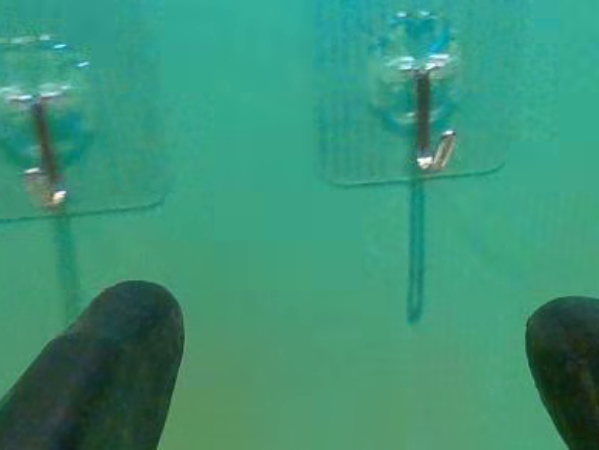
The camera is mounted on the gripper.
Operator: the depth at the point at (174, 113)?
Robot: approximately 5.8in
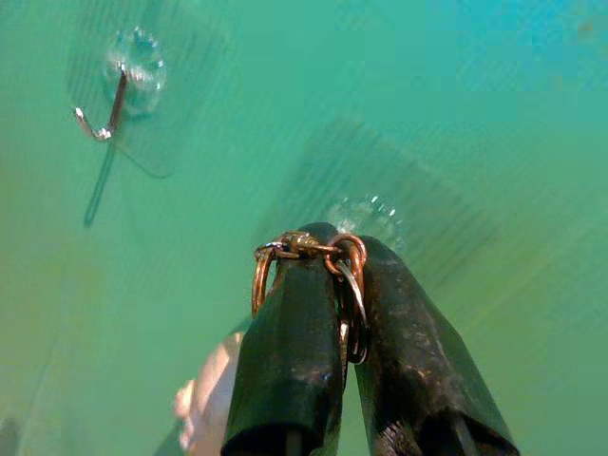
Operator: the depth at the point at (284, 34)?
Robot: approximately 4.9in
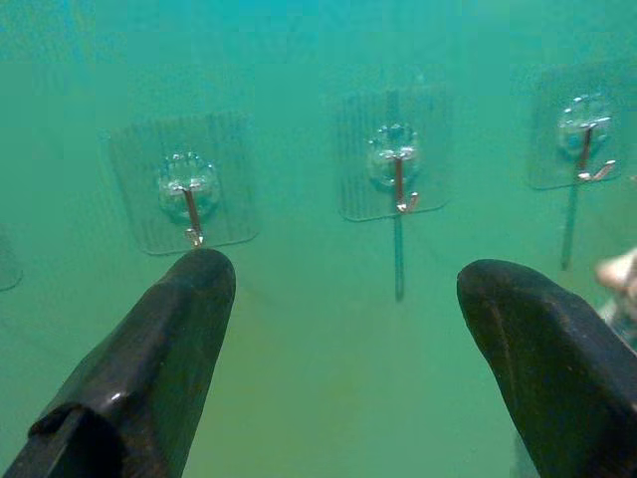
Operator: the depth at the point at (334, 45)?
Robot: approximately 6.1in
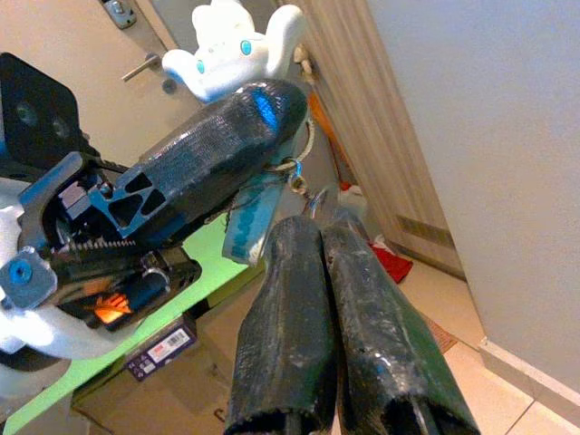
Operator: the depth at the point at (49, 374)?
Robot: approximately 4.9in
